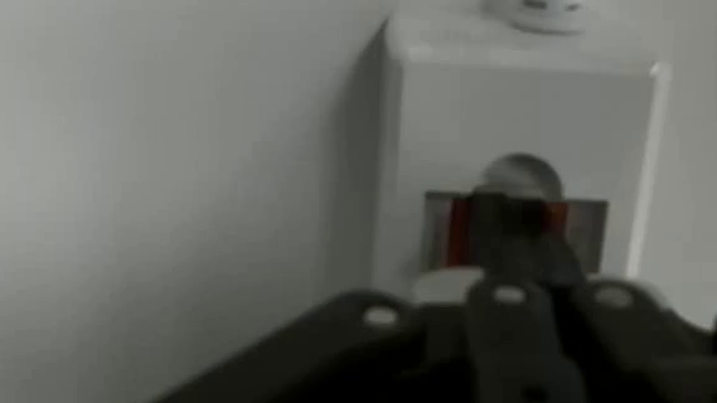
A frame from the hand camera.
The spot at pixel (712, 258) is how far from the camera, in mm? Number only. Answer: 213
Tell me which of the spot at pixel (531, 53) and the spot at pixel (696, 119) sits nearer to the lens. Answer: spot at pixel (531, 53)
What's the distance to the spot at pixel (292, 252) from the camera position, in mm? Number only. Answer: 215
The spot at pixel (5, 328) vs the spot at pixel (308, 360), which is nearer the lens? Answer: spot at pixel (308, 360)
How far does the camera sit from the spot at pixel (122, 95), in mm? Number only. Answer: 202
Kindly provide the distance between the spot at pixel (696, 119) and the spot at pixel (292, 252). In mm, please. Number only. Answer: 95
